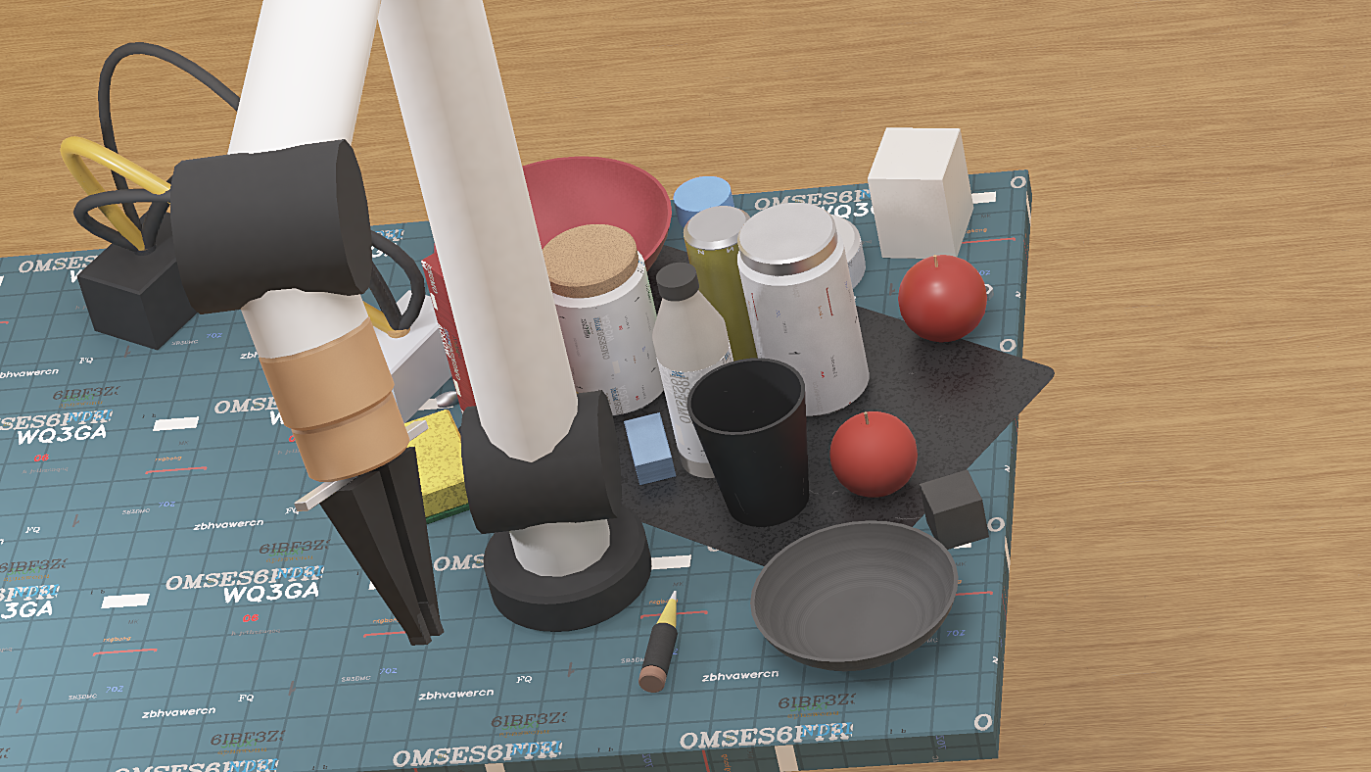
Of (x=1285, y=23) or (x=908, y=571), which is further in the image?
(x=1285, y=23)

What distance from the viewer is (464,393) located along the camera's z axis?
345.8 cm

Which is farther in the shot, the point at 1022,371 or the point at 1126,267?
the point at 1126,267

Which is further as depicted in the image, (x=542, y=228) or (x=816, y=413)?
(x=542, y=228)

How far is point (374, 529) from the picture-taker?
271.6 centimetres

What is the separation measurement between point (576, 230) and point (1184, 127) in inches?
57.68

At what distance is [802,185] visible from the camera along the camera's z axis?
15.785 ft

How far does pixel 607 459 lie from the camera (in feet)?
10.643

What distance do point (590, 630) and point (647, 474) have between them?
0.164 meters

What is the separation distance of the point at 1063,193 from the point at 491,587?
155.0cm

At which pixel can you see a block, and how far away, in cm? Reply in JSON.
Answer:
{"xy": [649, 449], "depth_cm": 340.5}

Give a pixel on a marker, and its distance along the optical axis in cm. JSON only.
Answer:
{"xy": [660, 650], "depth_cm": 322.9}

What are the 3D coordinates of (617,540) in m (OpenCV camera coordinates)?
(-0.050, 0.113, 3.306)

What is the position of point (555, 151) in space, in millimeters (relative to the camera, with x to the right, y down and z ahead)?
(-142, -258, 4943)

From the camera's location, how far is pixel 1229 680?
4.100 metres

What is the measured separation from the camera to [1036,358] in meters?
4.513

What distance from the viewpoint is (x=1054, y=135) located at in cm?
480.1

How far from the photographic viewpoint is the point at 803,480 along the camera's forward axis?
10.939 ft

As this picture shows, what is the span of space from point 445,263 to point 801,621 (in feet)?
1.228
